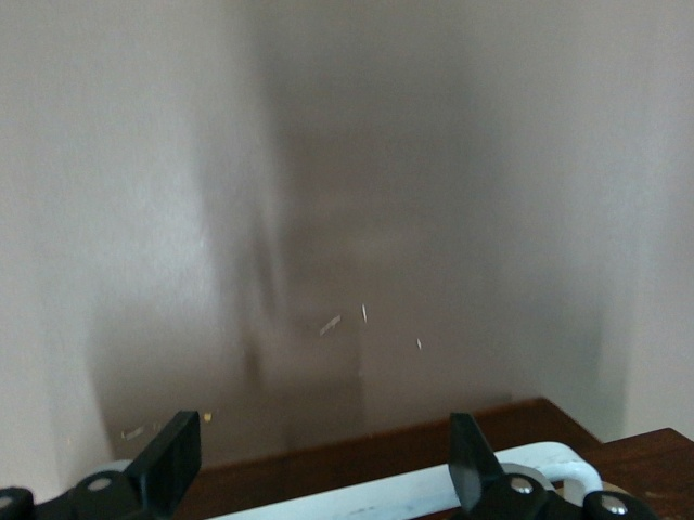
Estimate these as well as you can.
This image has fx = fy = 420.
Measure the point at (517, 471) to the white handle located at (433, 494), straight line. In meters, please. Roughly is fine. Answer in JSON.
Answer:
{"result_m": 0.04}
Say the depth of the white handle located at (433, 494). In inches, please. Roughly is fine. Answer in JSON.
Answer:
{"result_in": 7}
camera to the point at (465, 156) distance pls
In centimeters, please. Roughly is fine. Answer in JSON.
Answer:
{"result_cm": 27}
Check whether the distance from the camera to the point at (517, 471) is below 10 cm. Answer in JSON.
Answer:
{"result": false}
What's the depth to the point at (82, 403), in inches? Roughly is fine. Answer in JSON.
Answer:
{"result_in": 10}
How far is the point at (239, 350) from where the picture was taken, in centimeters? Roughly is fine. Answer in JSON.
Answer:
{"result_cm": 27}
